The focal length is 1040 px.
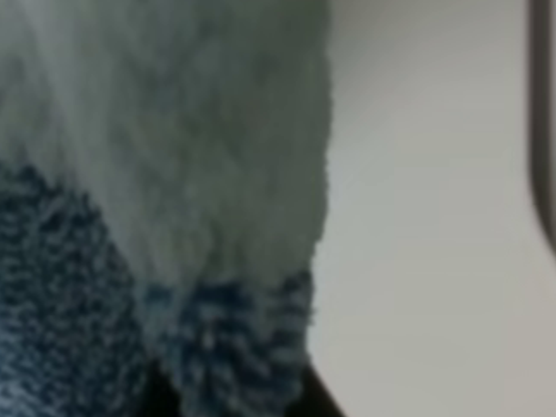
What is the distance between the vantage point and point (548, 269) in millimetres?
256

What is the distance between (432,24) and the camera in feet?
0.768

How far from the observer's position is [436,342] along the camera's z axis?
10.02 inches

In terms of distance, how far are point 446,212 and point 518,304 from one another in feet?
0.098

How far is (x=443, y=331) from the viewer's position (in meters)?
0.254

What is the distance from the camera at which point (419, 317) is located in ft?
0.826

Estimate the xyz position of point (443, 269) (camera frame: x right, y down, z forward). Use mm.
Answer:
(38, 14, 250)

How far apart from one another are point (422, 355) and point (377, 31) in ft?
0.255

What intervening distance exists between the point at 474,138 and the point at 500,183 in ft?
0.041

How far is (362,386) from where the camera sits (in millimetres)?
253

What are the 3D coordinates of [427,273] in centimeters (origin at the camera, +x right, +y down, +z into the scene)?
(3.5, 1.5, 24.9)

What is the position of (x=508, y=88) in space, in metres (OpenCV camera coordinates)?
(0.051, -0.027, 0.241)

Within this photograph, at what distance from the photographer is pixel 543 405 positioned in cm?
26.5

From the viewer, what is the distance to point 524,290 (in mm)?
256

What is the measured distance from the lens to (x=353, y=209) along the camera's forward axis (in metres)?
0.241

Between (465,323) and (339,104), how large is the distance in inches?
2.44
